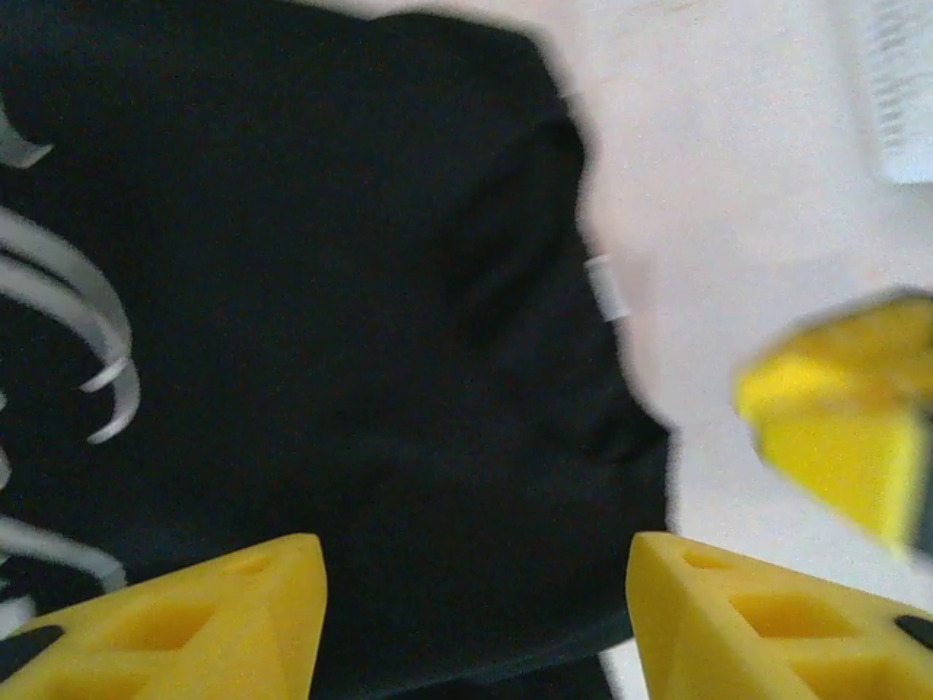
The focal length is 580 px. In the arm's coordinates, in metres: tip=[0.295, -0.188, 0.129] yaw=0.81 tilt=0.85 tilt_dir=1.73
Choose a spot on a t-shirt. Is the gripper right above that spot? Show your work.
T-shirt: at (321, 336)
Going straight down, the gripper lands at: (308, 520)
Offset right in the picture ≈ 0.002 m
Offset up in the picture ≈ 0.053 m
Picture right, in the arm's axes = (cos(yaw), sin(yaw)) = (cos(0.81), sin(0.81)) = (0.689, 0.724)
Picture up, in the arm's axes = (-sin(yaw), cos(yaw)) = (-0.724, 0.689)
Move = offset right × picture right + offset up × picture up = 0.002 × (0.689, 0.724) + 0.053 × (-0.724, 0.689) = (-0.037, 0.038) m
New position = tip + move = (0.295, -0.188) + (-0.037, 0.038) = (0.258, -0.150) m
Length of the move = √((-0.037)² + 0.038²) = 0.053 m
Lined up (within 0.02 m)? 0.053 ≥ 0.02, so no
